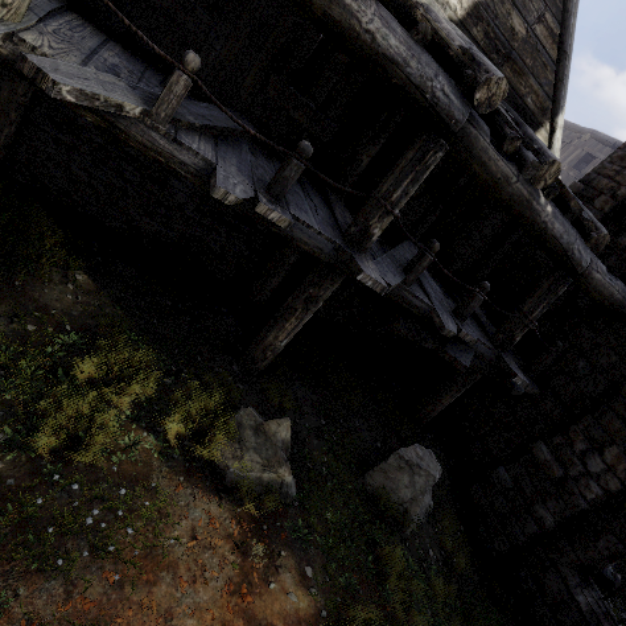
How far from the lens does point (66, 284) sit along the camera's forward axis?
5833 mm

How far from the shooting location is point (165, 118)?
4460 millimetres

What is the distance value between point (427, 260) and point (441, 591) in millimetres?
4946

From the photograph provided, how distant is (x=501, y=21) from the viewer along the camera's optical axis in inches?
286

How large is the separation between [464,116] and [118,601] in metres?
6.24

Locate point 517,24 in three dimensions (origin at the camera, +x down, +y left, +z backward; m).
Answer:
(-4.78, -3.36, -7.35)

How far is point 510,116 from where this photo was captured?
6.90 metres

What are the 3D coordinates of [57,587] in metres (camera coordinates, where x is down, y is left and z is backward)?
(2.16, 2.02, -3.17)

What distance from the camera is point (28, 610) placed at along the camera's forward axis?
2971 millimetres

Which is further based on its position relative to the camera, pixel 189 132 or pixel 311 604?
pixel 189 132

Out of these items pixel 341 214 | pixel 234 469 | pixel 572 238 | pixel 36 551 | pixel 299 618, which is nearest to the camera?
pixel 36 551

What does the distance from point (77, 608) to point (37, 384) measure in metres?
2.33

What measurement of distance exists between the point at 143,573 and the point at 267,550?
55.1 inches

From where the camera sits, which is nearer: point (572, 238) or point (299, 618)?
point (299, 618)

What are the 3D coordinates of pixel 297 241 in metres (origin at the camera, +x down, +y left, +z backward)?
(-0.94, 0.22, -5.61)

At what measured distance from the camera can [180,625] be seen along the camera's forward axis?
3.47 metres

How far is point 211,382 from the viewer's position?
233 inches

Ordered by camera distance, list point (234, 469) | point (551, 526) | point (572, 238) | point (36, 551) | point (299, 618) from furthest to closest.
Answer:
1. point (551, 526)
2. point (572, 238)
3. point (234, 469)
4. point (299, 618)
5. point (36, 551)

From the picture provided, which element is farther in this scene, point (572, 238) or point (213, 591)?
point (572, 238)

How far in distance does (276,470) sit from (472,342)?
4.22 meters

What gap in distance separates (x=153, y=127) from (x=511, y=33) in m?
6.43

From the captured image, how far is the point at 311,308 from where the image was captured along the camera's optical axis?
638 cm

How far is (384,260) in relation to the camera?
6.57 meters
